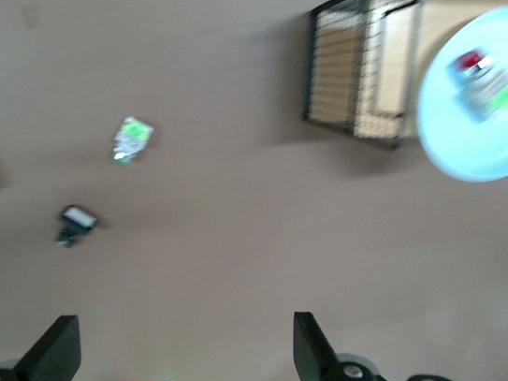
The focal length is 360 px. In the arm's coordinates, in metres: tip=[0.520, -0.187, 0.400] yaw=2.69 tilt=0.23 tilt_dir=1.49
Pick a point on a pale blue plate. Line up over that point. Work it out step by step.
Pale blue plate: pixel (467, 147)
Where the gripper would land: (181, 146)
Offset right in the picture: about 0.329 m
Offset up in the picture: about 0.021 m
Picture right, in the arm's axes = (cos(yaw), sin(yaw)) = (cos(2.69), sin(2.69)) = (-0.900, 0.436)
Picture up, in the arm's axes = (-sin(yaw), cos(yaw)) = (-0.436, -0.900)
Move = offset right * picture right + offset up * picture up = 0.329 * (-0.900, 0.436) + 0.021 * (-0.436, -0.900) = (-0.305, 0.125) m
New position = tip + move = (0.520, -0.187) + (-0.305, 0.125) = (0.215, -0.062) m
Distance to move = sqrt((-0.305)^2 + 0.125^2) = 0.330 m
Lined up to begin with (within 0.02 m)? 0.330 >= 0.02, so no
